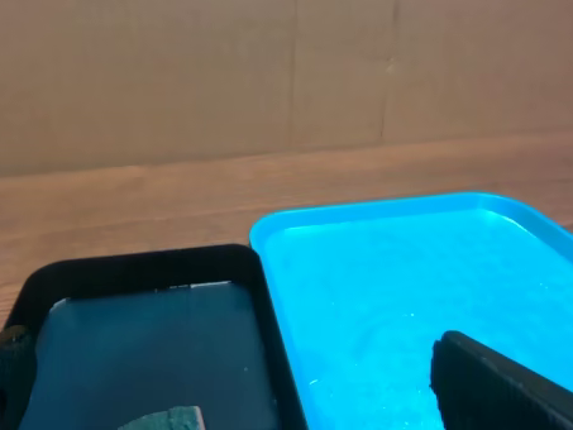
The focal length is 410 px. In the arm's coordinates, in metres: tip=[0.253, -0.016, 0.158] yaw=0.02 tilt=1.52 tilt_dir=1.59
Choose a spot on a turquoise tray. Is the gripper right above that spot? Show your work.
Turquoise tray: at (411, 278)
Going straight down, the gripper lands: below the image
Offset right in the image ~ 0.153 m
Offset up in the image ~ 0.219 m
Image right, in the arm's axes = (cos(yaw), sin(yaw)) = (cos(0.02), sin(0.02)) = (1.000, 0.020)
Image up, in the arm's axes = (-sin(yaw), cos(yaw)) = (-0.020, 1.000)
Move = offset right * image right + offset up * image up = 0.153 * (1.000, 0.020) + 0.219 * (-0.020, 1.000) = (0.149, 0.222) m
Goal = tip + move = (0.253, -0.016) + (0.149, 0.222) = (0.402, 0.206) m
Length of the move = sqrt(0.149**2 + 0.222**2) = 0.267 m
Lined up (within 0.02 m)? 0.267 >= 0.02, so no
